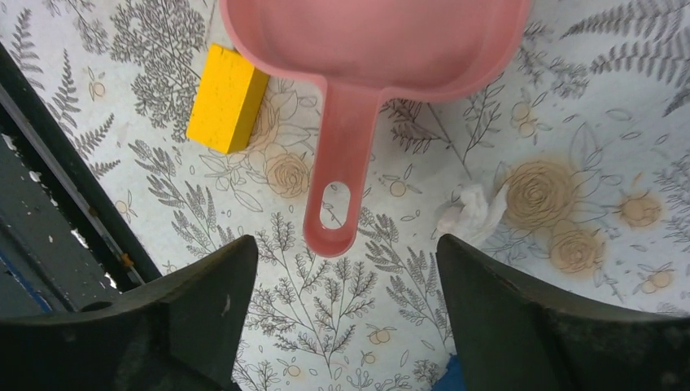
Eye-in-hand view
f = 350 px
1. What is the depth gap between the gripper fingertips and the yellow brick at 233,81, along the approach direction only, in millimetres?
75 mm
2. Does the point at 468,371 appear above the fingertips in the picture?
No
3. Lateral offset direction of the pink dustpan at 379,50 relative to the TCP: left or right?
Right
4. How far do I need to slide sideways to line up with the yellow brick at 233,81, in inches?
2.2 in to the left
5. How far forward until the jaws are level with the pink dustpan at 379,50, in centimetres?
9.9 cm
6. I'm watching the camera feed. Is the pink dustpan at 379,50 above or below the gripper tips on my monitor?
Above
